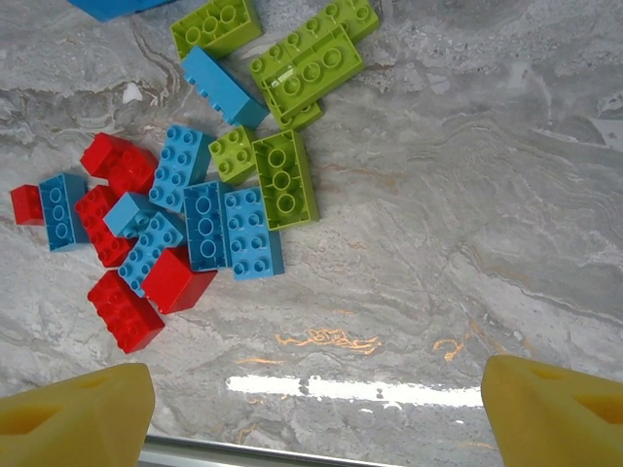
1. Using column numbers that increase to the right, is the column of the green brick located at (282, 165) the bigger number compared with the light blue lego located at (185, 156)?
yes
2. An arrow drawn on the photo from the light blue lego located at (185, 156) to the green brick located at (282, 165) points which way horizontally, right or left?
right
